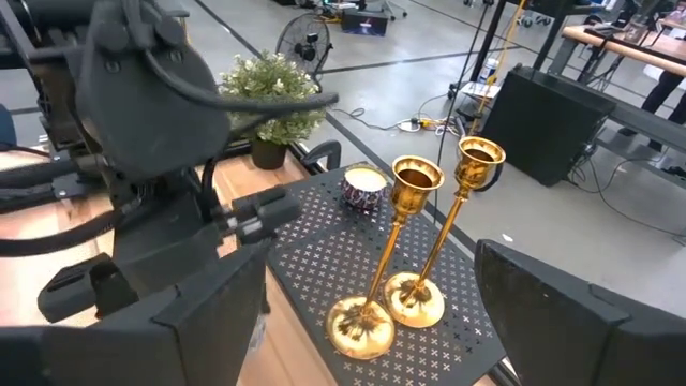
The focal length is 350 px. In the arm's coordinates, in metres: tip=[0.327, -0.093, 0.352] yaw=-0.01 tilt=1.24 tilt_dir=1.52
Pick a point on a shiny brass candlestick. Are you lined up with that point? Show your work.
Shiny brass candlestick: pixel (360, 328)
Spot straight below the gripper: below the picture
Error right in the picture ≈ 0.035 m
Error up in the picture ≈ 0.096 m
Picture right, in the arm's axes = (cos(yaw), sin(yaw)) = (cos(-0.01), sin(-0.01)) = (1.000, -0.010)
Picture up, in the arm's axes = (-sin(yaw), cos(yaw)) = (0.010, 1.000)
Move = error right × picture right + error up × picture up = 0.035 × (1.000, -0.010) + 0.096 × (0.010, 1.000) = (0.036, 0.096) m
Target = tip + move = (0.327, -0.093) + (0.036, 0.096) = (0.363, 0.003) m
Length of the move = √(0.036² + 0.096²) = 0.103 m
Lined up (within 0.02 m)? 0.103 ≥ 0.02, so no
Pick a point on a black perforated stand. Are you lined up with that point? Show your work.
Black perforated stand: pixel (327, 252)
Spot straight below the gripper: below the picture
Error right in the picture ≈ 0.002 m
Error up in the picture ≈ 0.197 m
Picture right, in the arm's axes = (cos(yaw), sin(yaw)) = (cos(-0.01), sin(-0.01)) = (1.000, -0.010)
Picture up, in the arm's axes = (-sin(yaw), cos(yaw)) = (0.010, 1.000)
Move = error right × picture right + error up × picture up = 0.002 × (1.000, -0.010) + 0.197 × (0.010, 1.000) = (0.004, 0.197) m
Target = tip + move = (0.327, -0.093) + (0.004, 0.197) = (0.331, 0.104) m
Length of the move = √(0.004² + 0.197²) = 0.197 m
Lined up (within 0.02 m)? 0.197 ≥ 0.02, so no
